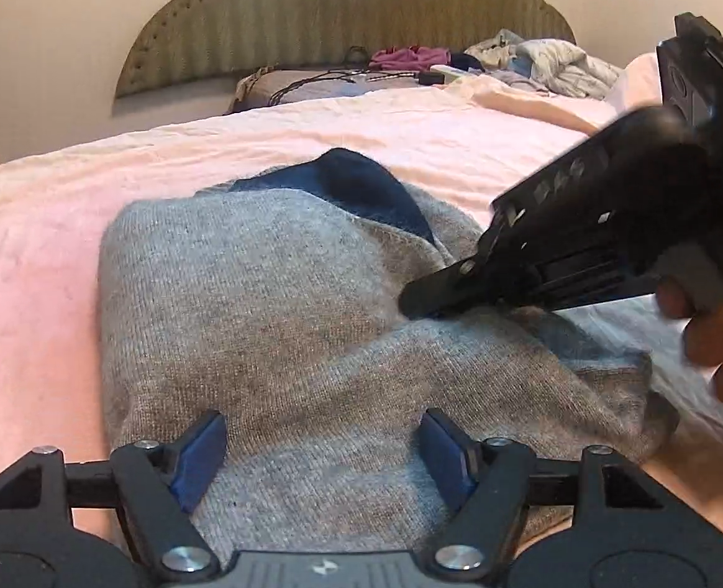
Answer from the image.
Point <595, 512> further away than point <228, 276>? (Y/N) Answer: N.
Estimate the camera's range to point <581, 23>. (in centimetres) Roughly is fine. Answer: 193 cm.
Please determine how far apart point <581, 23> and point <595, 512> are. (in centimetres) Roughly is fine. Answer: 261 cm.
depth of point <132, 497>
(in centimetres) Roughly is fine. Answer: 7 cm.
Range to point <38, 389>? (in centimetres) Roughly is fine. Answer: 18 cm.
